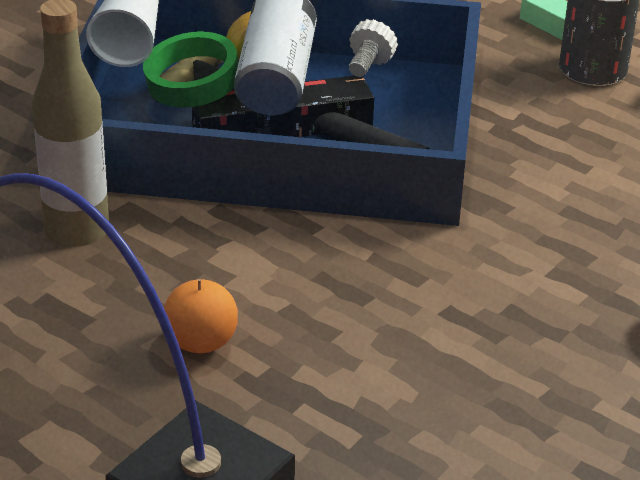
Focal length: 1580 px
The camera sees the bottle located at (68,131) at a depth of 1.4 meters.
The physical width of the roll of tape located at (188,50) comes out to 0.1 meters.
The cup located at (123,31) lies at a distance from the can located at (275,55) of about 0.2 meters.
